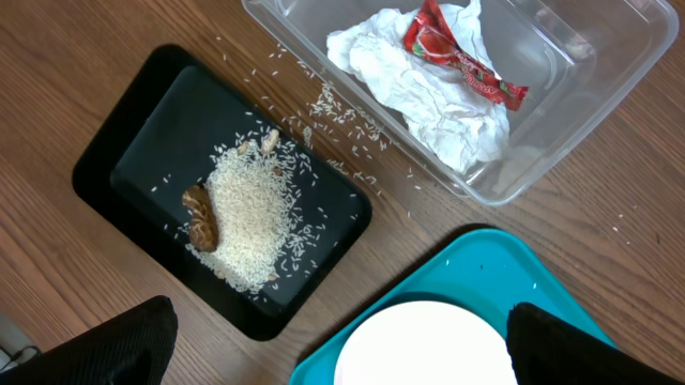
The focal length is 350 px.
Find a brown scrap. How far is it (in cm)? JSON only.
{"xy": [203, 231], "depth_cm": 36.2}
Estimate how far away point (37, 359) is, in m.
0.06
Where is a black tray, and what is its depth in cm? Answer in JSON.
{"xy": [179, 116], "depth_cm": 37.5}
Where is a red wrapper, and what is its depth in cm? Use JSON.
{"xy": [429, 41], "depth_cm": 31.6}
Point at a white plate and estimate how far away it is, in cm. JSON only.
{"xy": [424, 342], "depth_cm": 36.1}
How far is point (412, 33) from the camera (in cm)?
32.0
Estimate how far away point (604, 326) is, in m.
0.35
